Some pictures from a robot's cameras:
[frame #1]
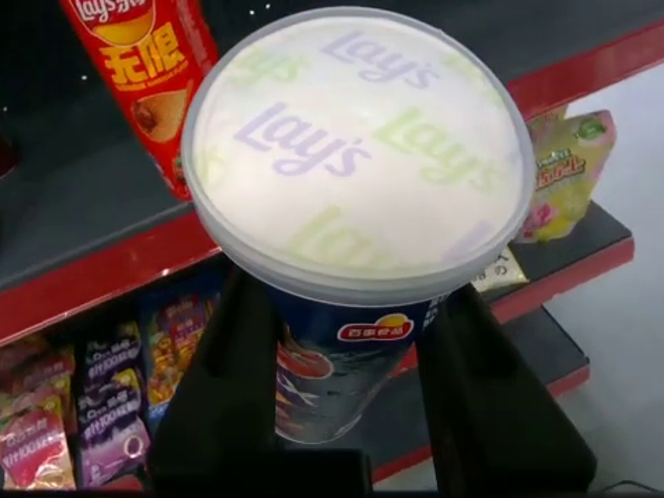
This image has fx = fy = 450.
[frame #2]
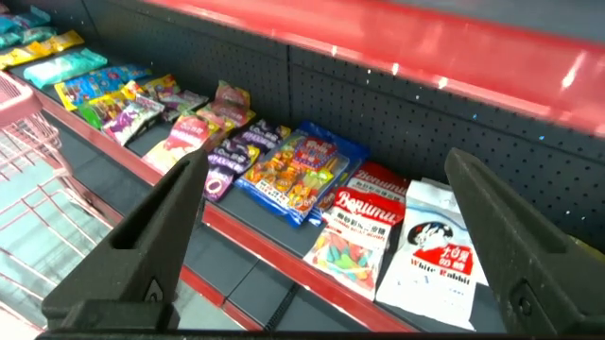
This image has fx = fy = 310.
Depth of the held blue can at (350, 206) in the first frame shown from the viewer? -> The camera is 7.1 cm from the held blue can at (350, 206) in the first frame shown.
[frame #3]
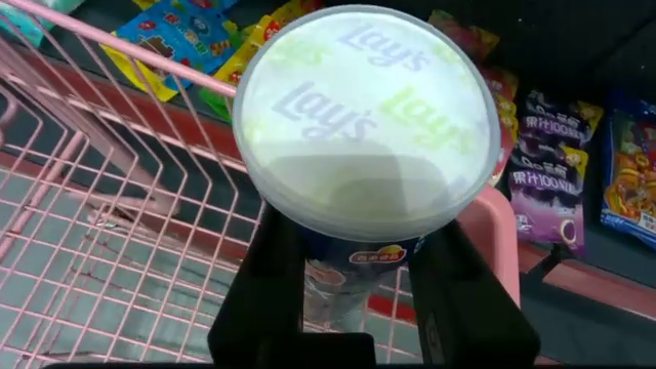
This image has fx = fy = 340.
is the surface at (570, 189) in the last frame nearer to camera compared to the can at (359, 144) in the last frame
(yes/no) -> No
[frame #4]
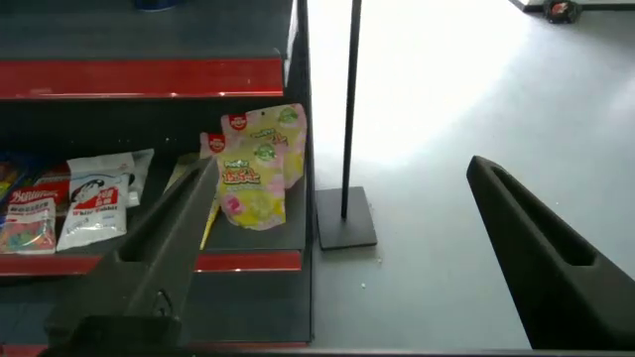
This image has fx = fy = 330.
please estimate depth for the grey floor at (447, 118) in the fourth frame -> It's roughly 180.1 cm from the lens.
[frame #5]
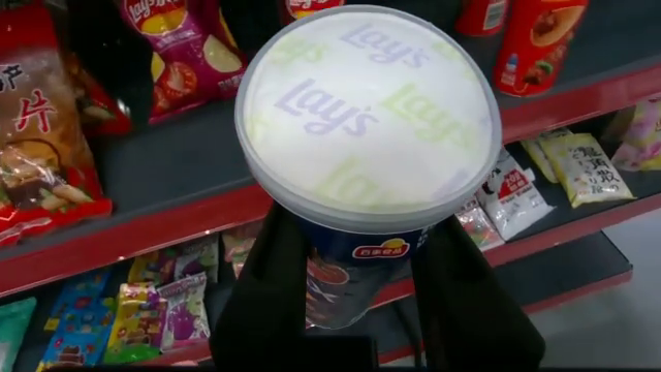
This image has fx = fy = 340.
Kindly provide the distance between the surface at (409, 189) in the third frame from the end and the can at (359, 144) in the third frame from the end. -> Around 1.5 cm, point to point.
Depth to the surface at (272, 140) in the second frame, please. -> Looks like 71.6 cm.
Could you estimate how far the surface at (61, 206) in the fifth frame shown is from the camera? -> 35.9 cm.
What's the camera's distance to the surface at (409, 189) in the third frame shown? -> Approximately 7.1 cm.
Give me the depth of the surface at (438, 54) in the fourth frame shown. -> Somewhere near 221.6 cm.
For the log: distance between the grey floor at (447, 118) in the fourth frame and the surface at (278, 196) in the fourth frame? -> Around 144.7 cm, point to point.
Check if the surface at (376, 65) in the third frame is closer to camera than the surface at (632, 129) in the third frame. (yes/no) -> Yes
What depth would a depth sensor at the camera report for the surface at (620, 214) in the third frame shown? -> I'd estimate 42.4 cm.
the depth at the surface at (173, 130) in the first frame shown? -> Maybe 31.4 cm.
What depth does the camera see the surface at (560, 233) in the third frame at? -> That's 41.7 cm.
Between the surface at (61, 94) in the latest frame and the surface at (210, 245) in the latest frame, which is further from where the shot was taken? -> The more distant is the surface at (210, 245) in the latest frame.
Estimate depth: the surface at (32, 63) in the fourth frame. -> 35.9 cm.
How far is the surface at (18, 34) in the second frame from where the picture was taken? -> 116.2 cm or so.
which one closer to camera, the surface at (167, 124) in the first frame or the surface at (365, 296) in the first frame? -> The surface at (365, 296) in the first frame is nearer the lens.
